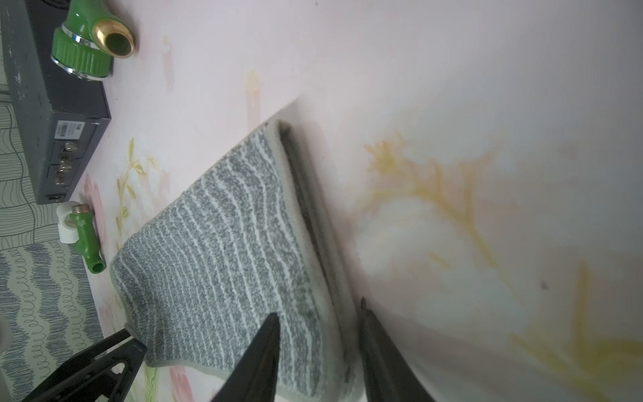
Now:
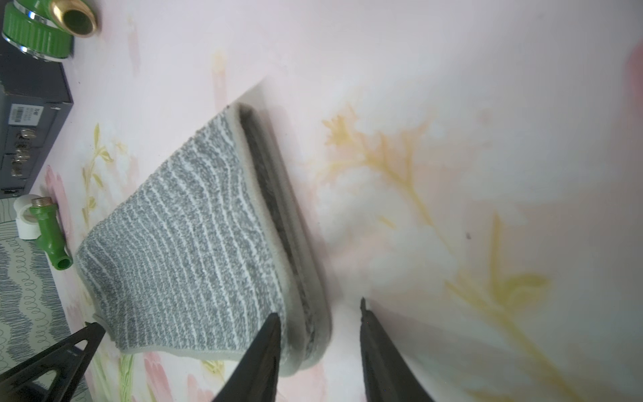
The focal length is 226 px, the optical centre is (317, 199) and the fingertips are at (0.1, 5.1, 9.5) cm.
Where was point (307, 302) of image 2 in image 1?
[343, 337]
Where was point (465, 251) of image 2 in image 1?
[539, 302]
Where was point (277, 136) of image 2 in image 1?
[313, 157]
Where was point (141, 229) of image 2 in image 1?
[172, 244]
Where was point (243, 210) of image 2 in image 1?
[280, 230]
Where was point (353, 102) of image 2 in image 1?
[401, 128]
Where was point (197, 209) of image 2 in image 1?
[228, 227]
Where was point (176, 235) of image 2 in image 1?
[207, 252]
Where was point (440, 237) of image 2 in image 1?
[507, 283]
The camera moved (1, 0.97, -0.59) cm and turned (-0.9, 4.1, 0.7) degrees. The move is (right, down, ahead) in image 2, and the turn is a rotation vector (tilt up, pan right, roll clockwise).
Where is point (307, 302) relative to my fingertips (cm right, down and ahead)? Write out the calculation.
In image 1: (343, 337)
Lens distortion: small
With the camera's turn undone = (343, 337) rotated by (0.9, -4.1, -0.7) degrees = (328, 331)
Shift in y = 331 - 302 = 29 px
Pixels from centre = 331 - 199 = 132 px
Depth = (focal length · move down - pixels from centre · move ahead) / shift = (226 · 0.97 - 132 · (-0.59)) / 29 = (219.22 - (-77.88)) / 29 = 297.1 / 29 = 10.2 cm
Right of the camera ≈ -0.5 cm
Down from the camera ≈ 4.4 cm
From the fingertips = (right, down, depth) - fingertips = (-0.5, 4.4, 10.2) - (0.1, 5.1, 9.5) = (-0.6, -0.7, 0.7) cm
If I closed now, would that point be between the fingertips? maybe
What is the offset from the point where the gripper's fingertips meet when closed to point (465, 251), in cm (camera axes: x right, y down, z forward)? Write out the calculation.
In image 1: (539, 302)
Lens distortion: small
With the camera's turn undone = (539, 302) rotated by (0.9, -4.1, -0.7) degrees = (509, 289)
Shift in x = 509 - 465 = 44 px
Pixels from centre = 509 - 317 = 192 px
Depth = (focal length · move right - pixels from centre · move ahead) / shift = (226 · 1 - 192 · (-0.59)) / 44 = (226 - (-113.28)) / 44 = 339.28 / 44 = 7.7 cm
Right of the camera = (x - centre x) · depth / focal length = (465 - 317) · 7.7 / 226 = 5.0 cm
Down from the camera = (y - centre y) · depth / focal length = (251 - 199) · 7.7 / 226 = 1.8 cm
From the fingertips = (right, down, depth) - fingertips = (5.0, 1.8, 7.7) - (0.1, 5.1, 9.5) = (4.9, -3.3, -1.8) cm
If I closed now, would that point be between the fingertips? no
